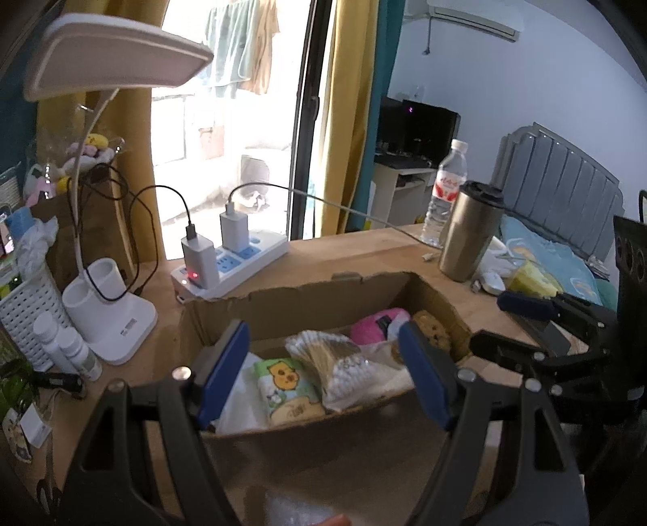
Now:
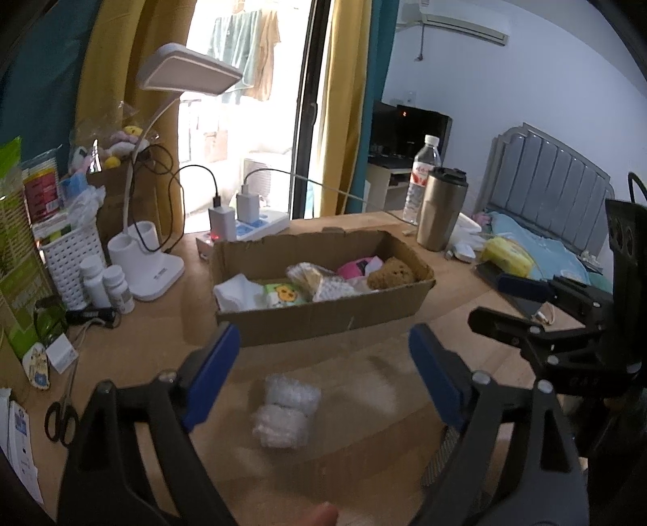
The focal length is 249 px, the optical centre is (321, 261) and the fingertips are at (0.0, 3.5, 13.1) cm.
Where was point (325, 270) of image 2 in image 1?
[336, 340]
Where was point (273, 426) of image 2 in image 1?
out of view
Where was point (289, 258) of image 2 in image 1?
[287, 314]
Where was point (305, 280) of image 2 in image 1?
[311, 359]
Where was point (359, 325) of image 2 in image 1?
[379, 410]
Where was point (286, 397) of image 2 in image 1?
[292, 525]
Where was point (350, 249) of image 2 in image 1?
[368, 300]
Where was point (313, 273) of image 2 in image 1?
[322, 352]
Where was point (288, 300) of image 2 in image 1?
[287, 387]
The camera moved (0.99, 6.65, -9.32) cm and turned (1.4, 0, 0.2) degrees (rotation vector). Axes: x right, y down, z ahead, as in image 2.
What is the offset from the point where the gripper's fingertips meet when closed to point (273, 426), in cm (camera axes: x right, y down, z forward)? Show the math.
Same point in image 1: out of view, so can't triangulate
Depth ~ 15.3 cm
Right of the camera ~ -3.6 cm
Down from the camera ~ 12.2 cm
Offset = (right, down, depth) - fingertips = (-3.6, 12.2, 15.3) - (0.0, 3.5, 13.1) = (-3.6, 8.7, 2.2) cm
Between the fingers? no
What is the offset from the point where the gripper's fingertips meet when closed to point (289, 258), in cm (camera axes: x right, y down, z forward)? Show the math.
Same point in image 1: (287, 314)
Lens distortion: small
With the camera's turn undone = (287, 314) rotated by (-1.4, 0, -0.2) degrees = (287, 321)
Parallax in y = 321 - 258 = 63 px
Pixels from centre = 321 - 261 = 60 px
Depth = (focal length * move down - pixels from centre * move ahead) / parallax = (249 * 6.65 - 60 * (-9.32)) / 63 = (1655.85 - (-559.2)) / 63 = 2215.05 / 63 = 35.2 cm
Right of the camera = (x - centre x) * depth / focal length = (289 - 321) * 35.2 / 249 = -4.5 cm
Down from the camera = (y - centre y) * depth / focal length = (258 - 261) * 35.2 / 249 = -0.4 cm
Offset = (right, down, depth) - fingertips = (-4.5, -0.4, 35.2) - (0.0, 3.5, 13.1) = (-4.5, -3.9, 22.1) cm
Between the fingers? no
